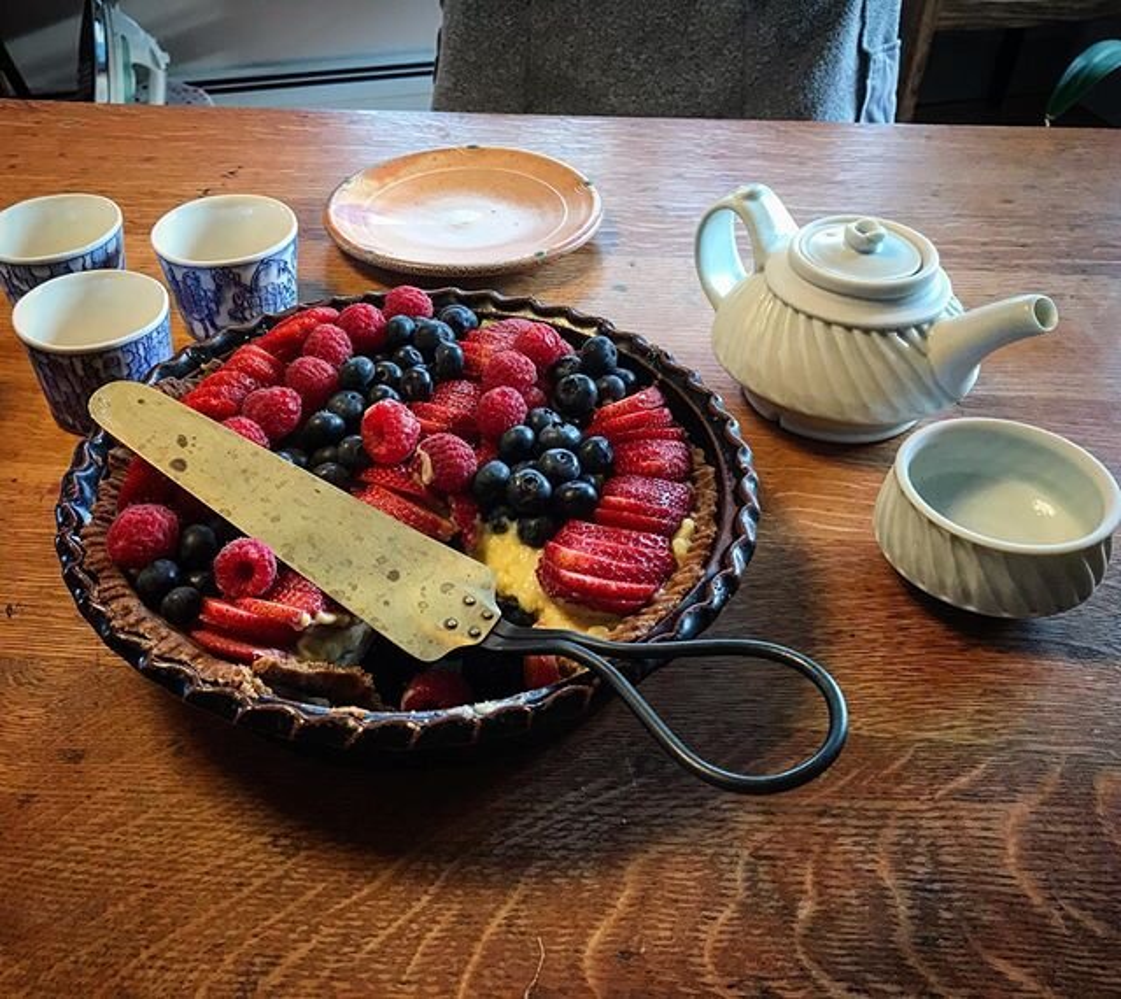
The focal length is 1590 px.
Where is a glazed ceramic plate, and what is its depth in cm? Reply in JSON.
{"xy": [465, 212], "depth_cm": 91.3}
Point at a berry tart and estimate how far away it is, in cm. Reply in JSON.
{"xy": [444, 465], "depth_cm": 61.8}
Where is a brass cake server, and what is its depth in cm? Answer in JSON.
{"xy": [410, 572], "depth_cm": 57.0}
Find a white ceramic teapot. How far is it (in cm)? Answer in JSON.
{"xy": [846, 318], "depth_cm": 68.1}
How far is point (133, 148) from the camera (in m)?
0.991
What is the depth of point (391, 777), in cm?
58.0
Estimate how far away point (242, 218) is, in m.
0.822
